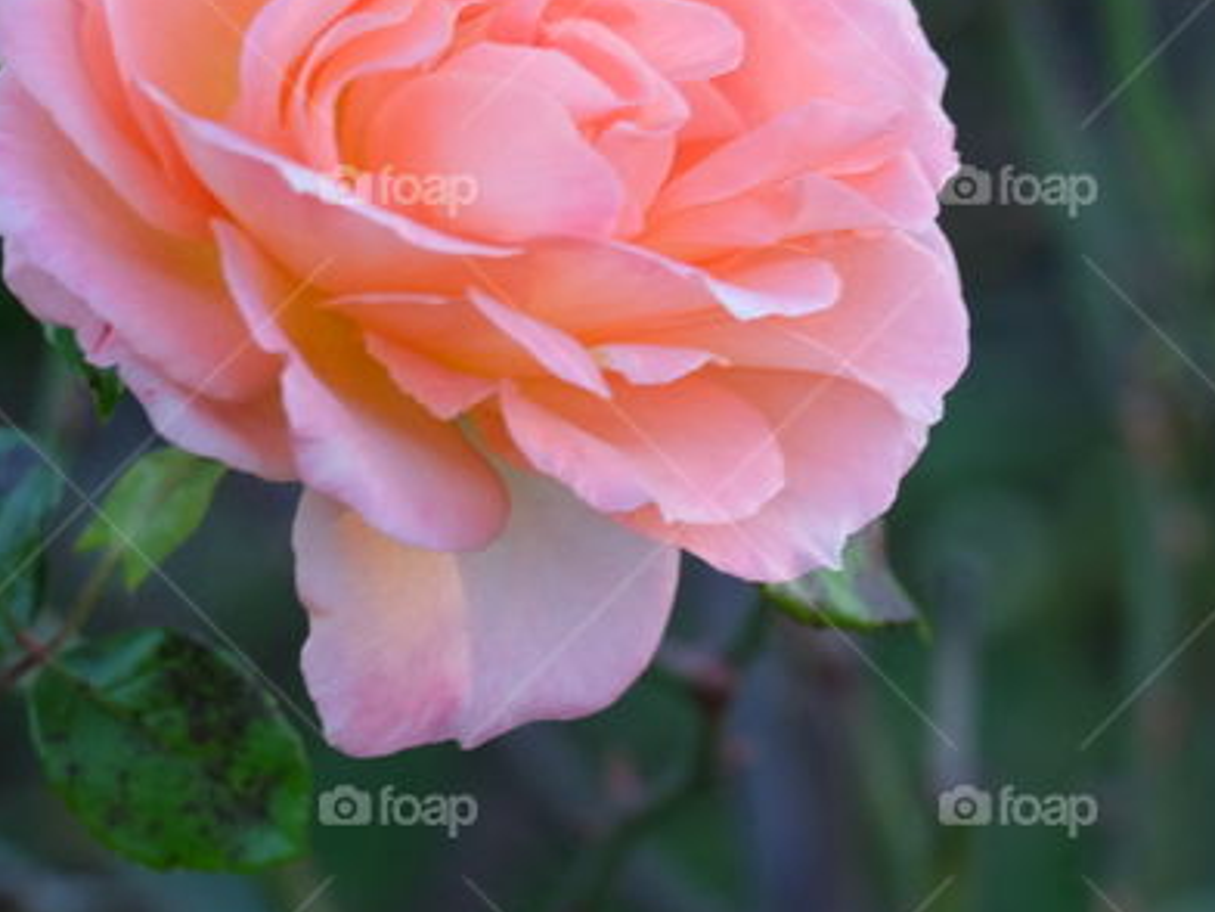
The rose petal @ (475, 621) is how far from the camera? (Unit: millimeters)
About 431 mm.
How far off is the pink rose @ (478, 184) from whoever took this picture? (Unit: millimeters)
About 423 mm.
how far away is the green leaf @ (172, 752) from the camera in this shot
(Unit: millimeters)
About 450 mm.
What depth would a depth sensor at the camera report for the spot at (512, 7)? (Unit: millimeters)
About 436 mm.
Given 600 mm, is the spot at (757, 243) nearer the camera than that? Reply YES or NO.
YES.
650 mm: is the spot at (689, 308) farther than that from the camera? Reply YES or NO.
NO.
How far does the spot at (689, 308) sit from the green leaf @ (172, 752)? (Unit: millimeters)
About 70 mm.
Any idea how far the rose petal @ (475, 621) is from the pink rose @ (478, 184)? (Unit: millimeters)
About 40 mm.
